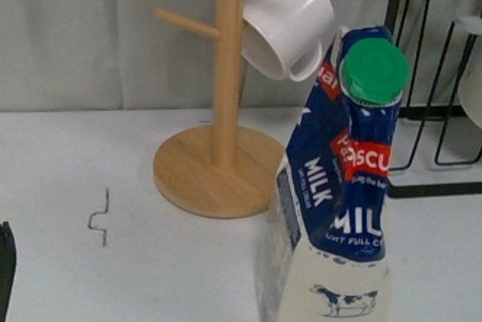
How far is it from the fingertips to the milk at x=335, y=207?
202 millimeters.
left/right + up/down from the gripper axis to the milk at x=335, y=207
65 millimeters to the right, 120 millimeters down.
